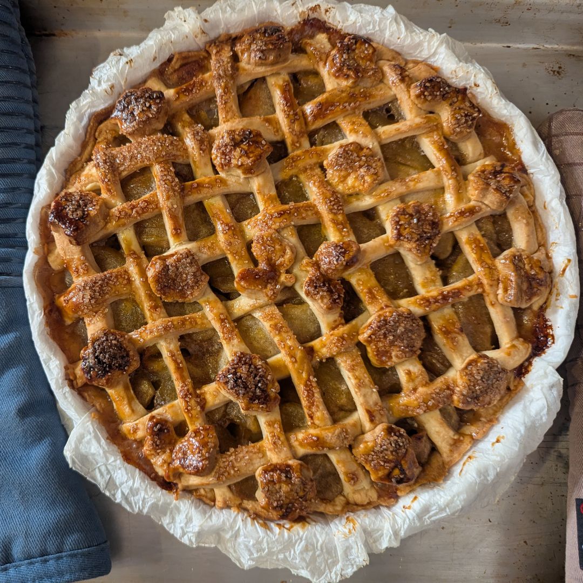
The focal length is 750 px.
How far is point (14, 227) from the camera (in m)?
0.45
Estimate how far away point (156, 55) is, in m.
0.42
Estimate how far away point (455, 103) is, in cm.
40.7
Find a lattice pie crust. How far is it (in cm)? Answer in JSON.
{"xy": [296, 271], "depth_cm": 39.0}
